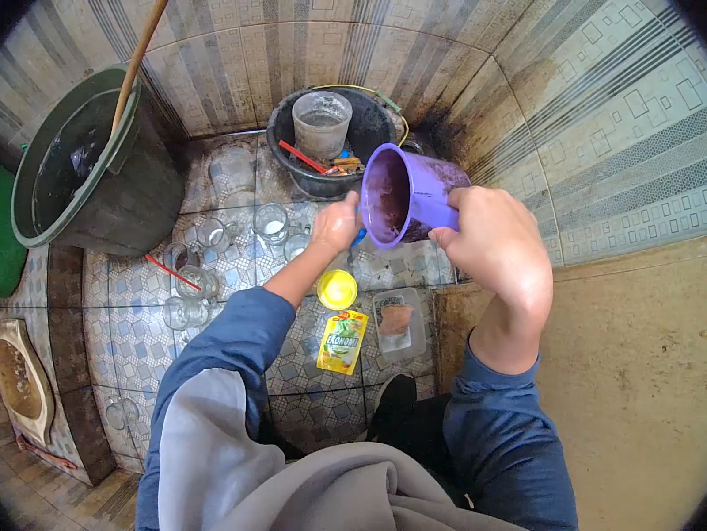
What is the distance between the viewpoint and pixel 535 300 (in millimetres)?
152

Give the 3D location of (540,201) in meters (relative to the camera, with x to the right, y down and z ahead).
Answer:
(0.358, -0.125, 0.421)

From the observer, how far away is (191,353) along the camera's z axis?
0.241 m

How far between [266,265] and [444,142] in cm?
63.3

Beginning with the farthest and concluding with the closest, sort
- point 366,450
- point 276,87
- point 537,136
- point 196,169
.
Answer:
point 196,169 > point 276,87 > point 537,136 > point 366,450

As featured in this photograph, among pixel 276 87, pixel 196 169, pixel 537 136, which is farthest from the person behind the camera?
pixel 196 169

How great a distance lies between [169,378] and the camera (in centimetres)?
22.8

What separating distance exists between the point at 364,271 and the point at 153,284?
60.0cm

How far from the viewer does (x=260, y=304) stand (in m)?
0.309

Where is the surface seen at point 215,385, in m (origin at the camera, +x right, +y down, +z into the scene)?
(-0.129, 0.111, 0.213)

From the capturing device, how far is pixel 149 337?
1.913 feet

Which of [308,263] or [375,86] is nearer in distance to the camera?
[308,263]

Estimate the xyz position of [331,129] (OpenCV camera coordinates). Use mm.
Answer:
(-47, -297, 542)

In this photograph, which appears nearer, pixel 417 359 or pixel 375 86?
pixel 375 86

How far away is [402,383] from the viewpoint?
66.1 cm

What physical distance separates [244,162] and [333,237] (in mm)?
461

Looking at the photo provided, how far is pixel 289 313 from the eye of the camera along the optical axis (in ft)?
1.099

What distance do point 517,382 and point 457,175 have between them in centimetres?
26.4

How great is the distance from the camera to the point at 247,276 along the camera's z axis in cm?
66.1

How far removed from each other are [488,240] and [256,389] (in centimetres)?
27.5

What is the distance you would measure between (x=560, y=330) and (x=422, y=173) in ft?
0.921

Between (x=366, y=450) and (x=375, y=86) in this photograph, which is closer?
(x=366, y=450)

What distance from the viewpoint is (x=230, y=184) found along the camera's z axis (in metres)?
0.685
